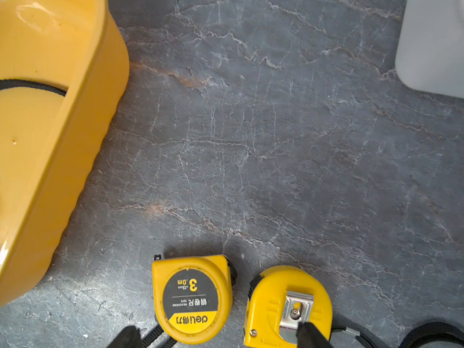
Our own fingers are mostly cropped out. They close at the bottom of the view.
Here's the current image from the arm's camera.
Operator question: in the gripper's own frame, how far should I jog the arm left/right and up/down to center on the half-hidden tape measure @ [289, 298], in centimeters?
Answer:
4.8 centimeters right, 3.9 centimeters down.
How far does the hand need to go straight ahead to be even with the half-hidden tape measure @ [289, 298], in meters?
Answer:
Approximately 0.061 meters.
